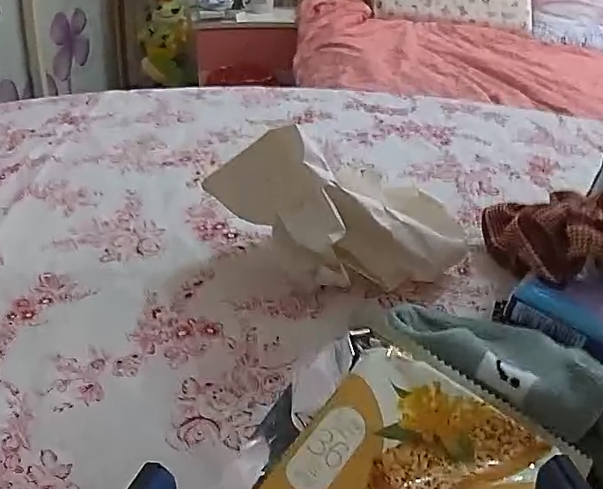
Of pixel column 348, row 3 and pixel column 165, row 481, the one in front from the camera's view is pixel column 165, row 481.
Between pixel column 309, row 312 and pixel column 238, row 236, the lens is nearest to pixel column 309, row 312.
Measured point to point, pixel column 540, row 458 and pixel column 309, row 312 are 12 centimeters apart.
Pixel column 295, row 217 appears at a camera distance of 23 centimeters.
